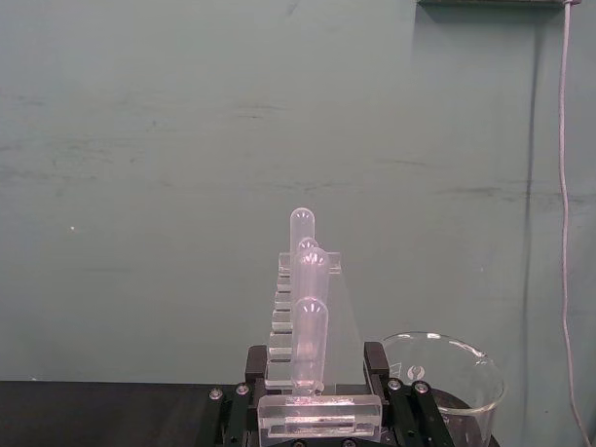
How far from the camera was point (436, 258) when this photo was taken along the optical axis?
77.6 centimetres

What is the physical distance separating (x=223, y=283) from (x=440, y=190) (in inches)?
18.47

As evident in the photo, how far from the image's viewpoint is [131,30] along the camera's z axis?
64.2 cm

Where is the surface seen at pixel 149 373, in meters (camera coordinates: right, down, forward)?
(-0.334, 0.338, 0.855)

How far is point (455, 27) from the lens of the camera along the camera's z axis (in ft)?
2.135

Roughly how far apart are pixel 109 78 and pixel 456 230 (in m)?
0.698

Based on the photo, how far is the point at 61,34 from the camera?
643 millimetres

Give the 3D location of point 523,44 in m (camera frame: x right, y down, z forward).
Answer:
(0.392, -0.312, 0.662)

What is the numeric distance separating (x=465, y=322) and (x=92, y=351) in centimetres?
82.0

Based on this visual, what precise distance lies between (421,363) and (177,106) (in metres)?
0.580

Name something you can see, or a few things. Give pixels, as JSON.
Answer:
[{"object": "larger glass beaker", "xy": [442, 383]}]

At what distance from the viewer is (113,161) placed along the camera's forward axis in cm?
70.8

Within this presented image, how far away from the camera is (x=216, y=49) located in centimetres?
65.1

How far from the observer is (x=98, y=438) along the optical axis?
0.348 metres

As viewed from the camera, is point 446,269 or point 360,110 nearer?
point 360,110

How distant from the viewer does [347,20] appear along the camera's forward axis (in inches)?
25.29

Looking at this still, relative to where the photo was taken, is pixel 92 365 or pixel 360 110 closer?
pixel 360 110

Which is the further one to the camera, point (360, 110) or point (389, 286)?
point (389, 286)
